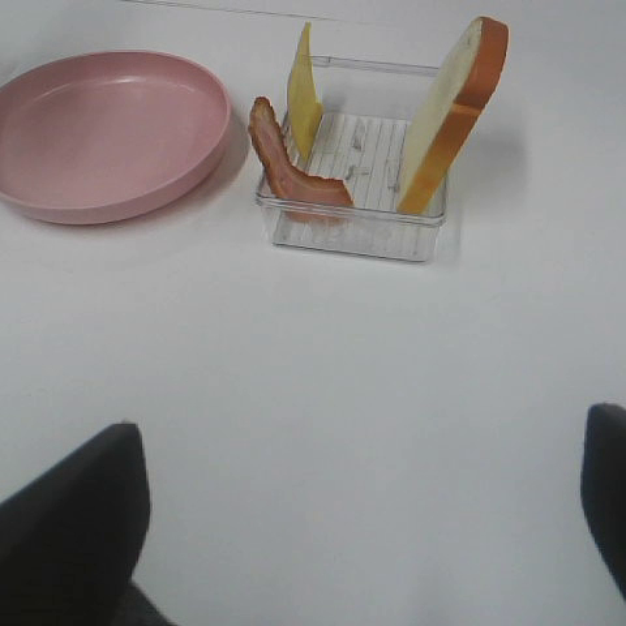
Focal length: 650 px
How far does the bacon @ (x=290, y=183) sit to either side of the jaws?
Probably 0.039 meters to the left.

How far must you still advance to be level with the bacon @ (x=290, y=183)?
0.362 meters.

